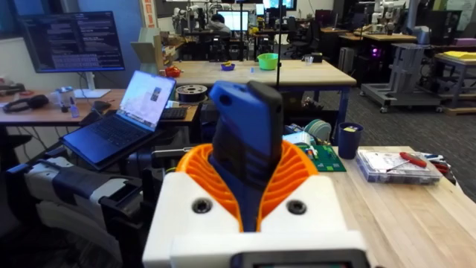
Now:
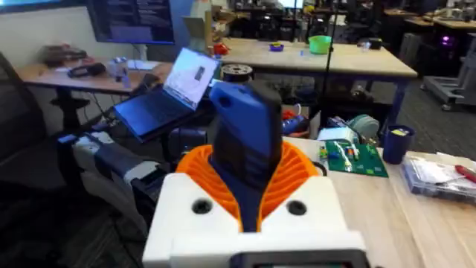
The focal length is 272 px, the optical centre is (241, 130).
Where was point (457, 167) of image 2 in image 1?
[401, 153]
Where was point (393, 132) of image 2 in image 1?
[344, 129]
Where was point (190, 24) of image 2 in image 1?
[139, 49]
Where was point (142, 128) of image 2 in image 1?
[98, 155]
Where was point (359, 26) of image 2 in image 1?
[300, 44]
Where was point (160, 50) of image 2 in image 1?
[108, 77]
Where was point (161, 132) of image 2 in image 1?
[120, 156]
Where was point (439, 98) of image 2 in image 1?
[376, 102]
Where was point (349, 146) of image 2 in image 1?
[308, 148]
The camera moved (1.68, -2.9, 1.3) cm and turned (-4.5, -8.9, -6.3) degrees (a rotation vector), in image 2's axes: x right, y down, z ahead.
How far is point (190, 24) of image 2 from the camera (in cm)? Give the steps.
Match in image 1: (139, 49)
Lens distortion: small
Corrected for the turn = (139, 49) rotated by (4.5, 8.9, 6.3) degrees = (193, 21)
Parallax in x = 193 - 190 = 3 px, too small to triangulate
Estimated depth ≈ 227.1 cm
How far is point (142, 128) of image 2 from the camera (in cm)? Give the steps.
Match in image 1: (98, 155)
Lens distortion: small
Corrected for the turn = (98, 155) rotated by (4.5, 8.9, 6.3) degrees = (148, 120)
Parallax in y = 120 - 128 = -8 px, too small to triangulate
Estimated depth ≈ 100.9 cm
